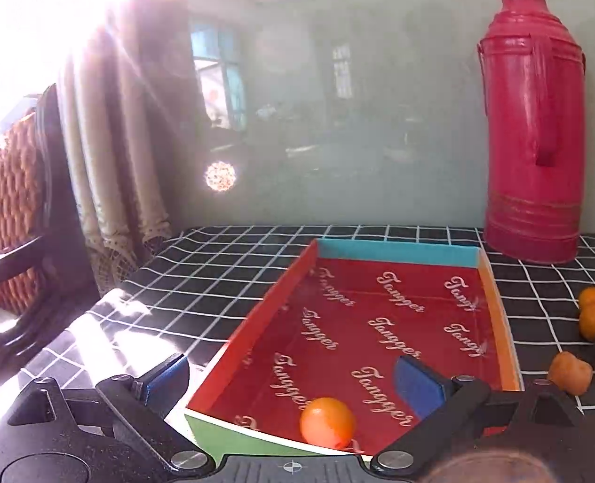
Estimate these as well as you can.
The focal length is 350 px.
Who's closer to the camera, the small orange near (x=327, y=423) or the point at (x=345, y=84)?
The small orange near (x=327, y=423).
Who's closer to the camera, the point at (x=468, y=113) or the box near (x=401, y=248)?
The box near (x=401, y=248).
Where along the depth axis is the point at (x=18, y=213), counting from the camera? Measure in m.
0.630m.
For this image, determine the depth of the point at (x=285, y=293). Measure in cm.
28.2cm.
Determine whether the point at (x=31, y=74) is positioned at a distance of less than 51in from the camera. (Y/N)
Y.
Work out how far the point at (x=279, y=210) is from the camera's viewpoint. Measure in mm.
621mm.
